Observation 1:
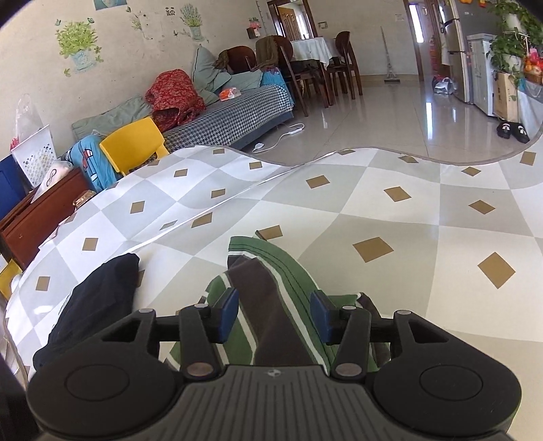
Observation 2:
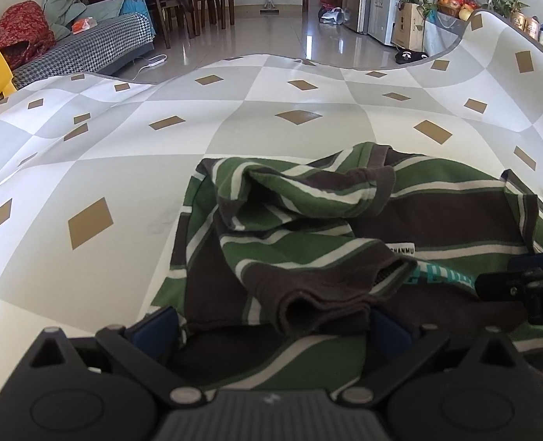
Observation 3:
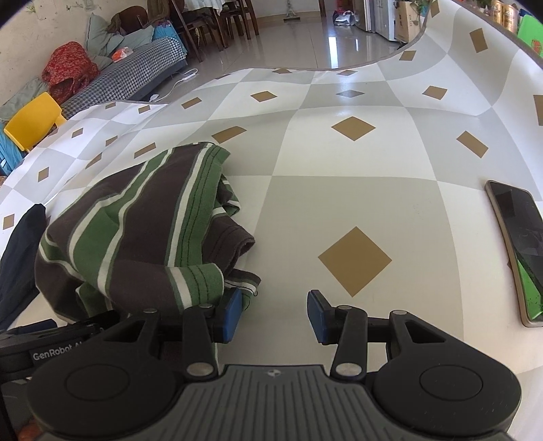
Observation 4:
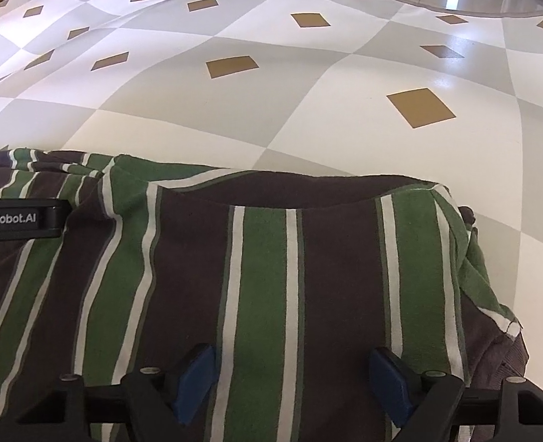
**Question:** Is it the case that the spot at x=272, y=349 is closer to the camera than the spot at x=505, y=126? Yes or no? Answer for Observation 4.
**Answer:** Yes

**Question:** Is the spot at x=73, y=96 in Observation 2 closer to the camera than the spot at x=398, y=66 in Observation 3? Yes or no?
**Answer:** No

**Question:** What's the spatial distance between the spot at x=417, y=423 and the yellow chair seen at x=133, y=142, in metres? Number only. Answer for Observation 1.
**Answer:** 1.116

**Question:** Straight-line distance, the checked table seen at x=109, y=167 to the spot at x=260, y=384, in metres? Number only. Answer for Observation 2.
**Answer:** 0.268

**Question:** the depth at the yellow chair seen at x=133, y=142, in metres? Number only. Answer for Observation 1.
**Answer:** 0.873

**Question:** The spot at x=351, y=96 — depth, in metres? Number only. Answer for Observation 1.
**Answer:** 2.555

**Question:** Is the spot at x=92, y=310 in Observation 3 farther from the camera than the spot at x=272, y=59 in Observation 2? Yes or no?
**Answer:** No

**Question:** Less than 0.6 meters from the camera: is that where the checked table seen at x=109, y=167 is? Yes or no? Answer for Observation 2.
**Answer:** Yes

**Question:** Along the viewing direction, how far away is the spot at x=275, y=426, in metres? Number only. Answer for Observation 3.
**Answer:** 0.040

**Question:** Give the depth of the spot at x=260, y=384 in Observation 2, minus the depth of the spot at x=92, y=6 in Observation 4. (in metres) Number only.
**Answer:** -0.563

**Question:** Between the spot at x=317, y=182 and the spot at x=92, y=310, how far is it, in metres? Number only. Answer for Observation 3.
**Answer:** 0.236

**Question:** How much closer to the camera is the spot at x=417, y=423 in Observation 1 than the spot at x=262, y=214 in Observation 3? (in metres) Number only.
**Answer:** 0.202

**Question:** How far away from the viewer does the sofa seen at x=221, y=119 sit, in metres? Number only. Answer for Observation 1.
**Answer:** 1.356

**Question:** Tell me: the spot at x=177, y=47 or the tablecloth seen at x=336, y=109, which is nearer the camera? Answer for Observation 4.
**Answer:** tablecloth seen at x=336, y=109

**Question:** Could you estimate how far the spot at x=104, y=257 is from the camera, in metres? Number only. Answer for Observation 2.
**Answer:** 0.196

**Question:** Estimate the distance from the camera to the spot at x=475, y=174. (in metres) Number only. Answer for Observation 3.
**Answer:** 0.215

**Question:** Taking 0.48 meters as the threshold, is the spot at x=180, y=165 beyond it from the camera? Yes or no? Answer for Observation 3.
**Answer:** No

